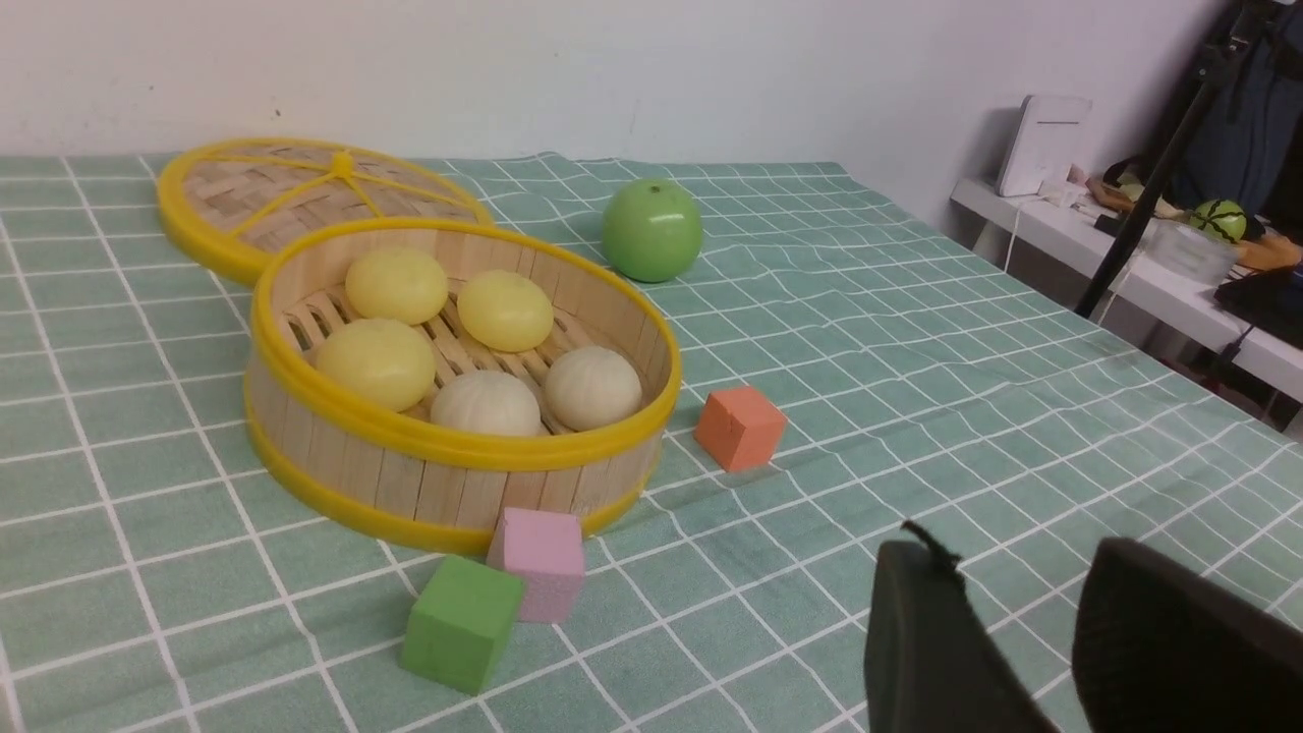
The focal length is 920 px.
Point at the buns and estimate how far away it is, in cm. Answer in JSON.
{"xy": [489, 401], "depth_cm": 42.7}
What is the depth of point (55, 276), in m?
0.506
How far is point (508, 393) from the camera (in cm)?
43.6
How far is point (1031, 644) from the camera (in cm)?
48.2
